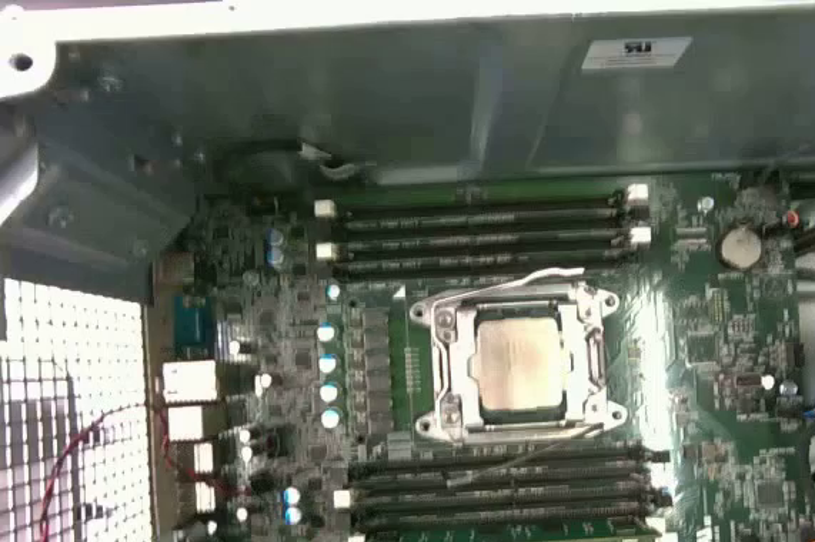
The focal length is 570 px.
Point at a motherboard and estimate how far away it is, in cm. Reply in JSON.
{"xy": [534, 374], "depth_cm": 32.1}
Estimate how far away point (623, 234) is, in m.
0.325
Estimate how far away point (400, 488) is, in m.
0.322
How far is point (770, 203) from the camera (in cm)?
32.9
